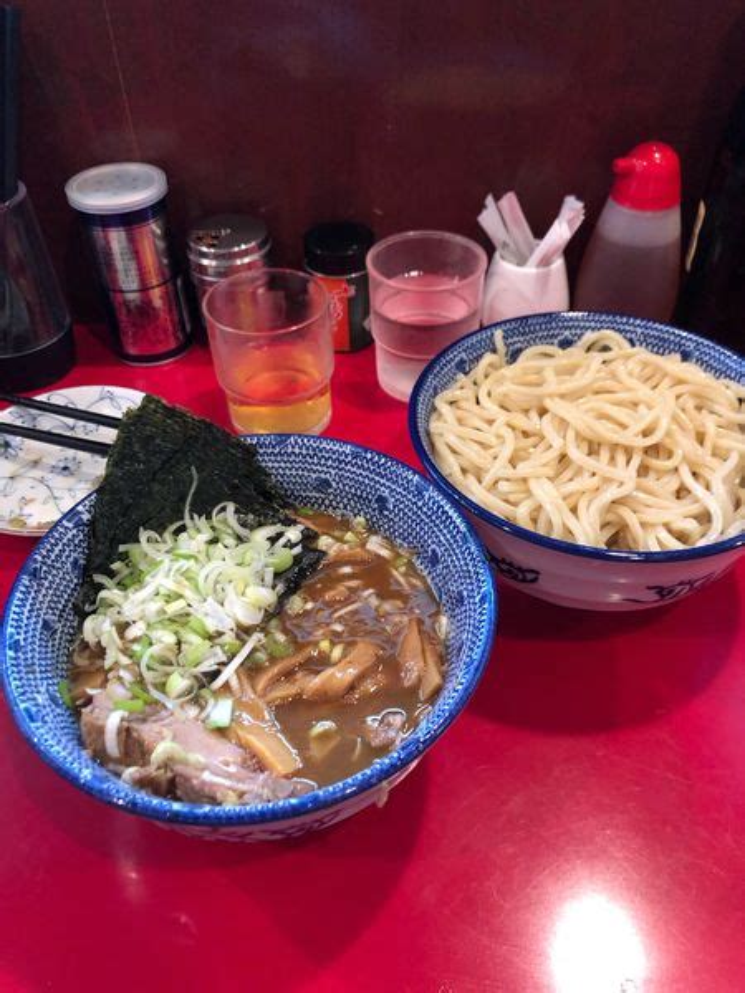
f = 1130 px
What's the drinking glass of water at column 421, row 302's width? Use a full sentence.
To fit around the drinking glass of water at column 421, row 302, the fingers should spread 2.6 inches.
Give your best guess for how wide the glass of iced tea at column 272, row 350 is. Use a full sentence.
Measured across, the glass of iced tea at column 272, row 350 comes to 2.6 inches.
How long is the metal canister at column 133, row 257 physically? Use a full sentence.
The object referred to as the metal canister at column 133, row 257 is roughly 4.7 inches long.
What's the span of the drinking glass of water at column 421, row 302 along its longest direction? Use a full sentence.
Along its longest axis, the drinking glass of water at column 421, row 302 measures 3.9 inches.
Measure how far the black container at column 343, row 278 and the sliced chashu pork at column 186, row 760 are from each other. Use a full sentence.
From the black container at column 343, row 278 to the sliced chashu pork at column 186, row 760 it is 13.0 inches.
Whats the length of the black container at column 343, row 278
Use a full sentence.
Based on the photo, the length of the black container at column 343, row 278 is estimated at 3.0 inches.
